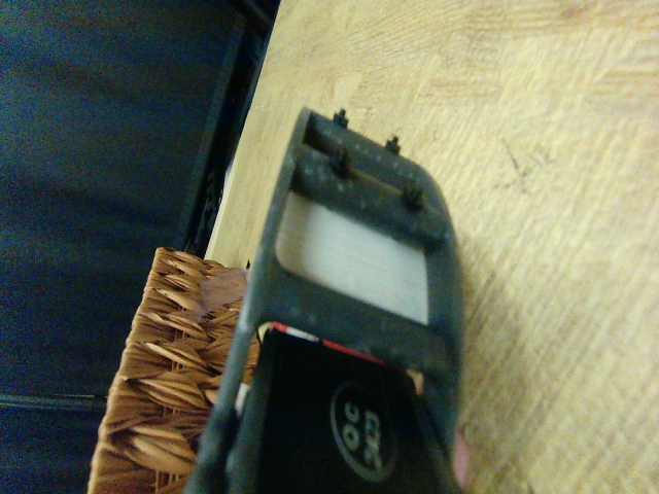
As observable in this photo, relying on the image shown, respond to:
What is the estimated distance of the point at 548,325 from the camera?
0.066 m

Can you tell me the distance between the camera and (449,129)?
0.352 ft

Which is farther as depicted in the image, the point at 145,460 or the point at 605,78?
the point at 145,460

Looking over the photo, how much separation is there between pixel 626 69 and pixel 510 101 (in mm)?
27

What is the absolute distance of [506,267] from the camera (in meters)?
0.078

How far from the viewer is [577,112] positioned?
0.073 meters

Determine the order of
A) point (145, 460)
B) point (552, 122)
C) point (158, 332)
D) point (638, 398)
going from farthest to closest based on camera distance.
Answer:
point (158, 332), point (145, 460), point (552, 122), point (638, 398)

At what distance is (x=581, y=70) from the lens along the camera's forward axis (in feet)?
0.243

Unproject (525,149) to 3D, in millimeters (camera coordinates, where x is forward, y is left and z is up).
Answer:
(81, -60, 20)

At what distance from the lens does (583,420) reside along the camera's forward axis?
0.187 feet

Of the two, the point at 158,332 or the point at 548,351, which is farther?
the point at 158,332

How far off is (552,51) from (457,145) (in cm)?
3.4

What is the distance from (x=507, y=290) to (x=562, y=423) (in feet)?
0.094

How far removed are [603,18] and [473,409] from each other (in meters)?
0.104

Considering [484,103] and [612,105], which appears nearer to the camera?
[612,105]

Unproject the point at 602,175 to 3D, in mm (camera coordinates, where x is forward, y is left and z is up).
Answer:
(65, -65, 11)

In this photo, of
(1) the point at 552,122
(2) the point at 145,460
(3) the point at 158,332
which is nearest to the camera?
(1) the point at 552,122

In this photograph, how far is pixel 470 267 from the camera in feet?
0.285

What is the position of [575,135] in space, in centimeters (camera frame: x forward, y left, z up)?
(7.2, -6.5, 2.1)

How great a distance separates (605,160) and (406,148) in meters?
0.067

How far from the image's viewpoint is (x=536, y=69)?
0.084 m

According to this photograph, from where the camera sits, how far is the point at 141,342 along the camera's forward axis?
163 mm
